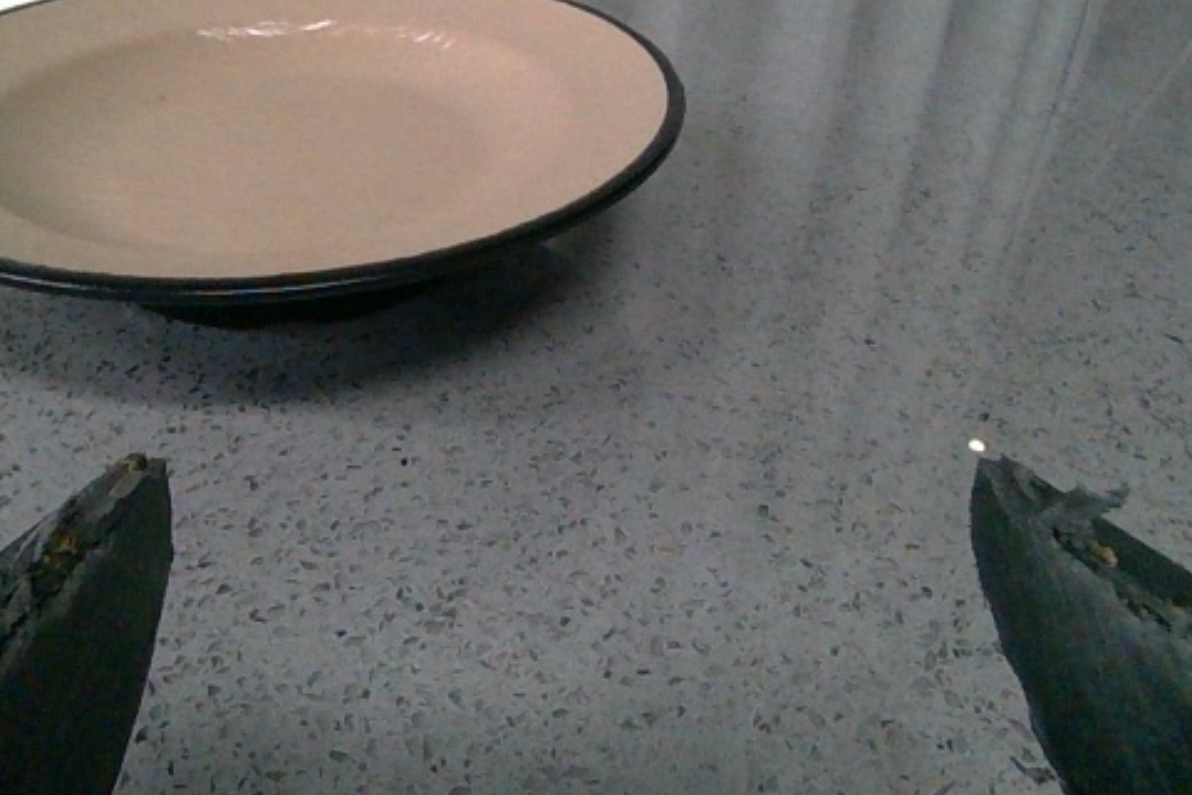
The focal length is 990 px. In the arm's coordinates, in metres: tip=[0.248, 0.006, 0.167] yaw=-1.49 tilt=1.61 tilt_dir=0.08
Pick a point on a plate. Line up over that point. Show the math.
Plate: pixel (288, 134)
Going straight down, the gripper lands: below the picture
Gap right in the picture: about -0.066 m
Gap up in the picture: about 0.213 m
Picture right, in the arm's axes = (cos(yaw), sin(yaw)) = (cos(-1.49), sin(-1.49)) = (0.081, -0.997)
Picture up, in the arm's axes = (-sin(yaw), cos(yaw)) = (0.997, 0.081)
Move = gap right * picture right + gap up * picture up = -0.066 * (0.081, -0.997) + 0.213 * (0.997, 0.081) = (0.207, 0.083) m
Goal = tip + move = (0.248, 0.006) + (0.207, 0.083) = (0.455, 0.089) m
Length of the move = sqrt(0.207^2 + 0.083^2) = 0.223 m
Lined up to begin with (within 0.02 m)? 0.223 >= 0.02, so no
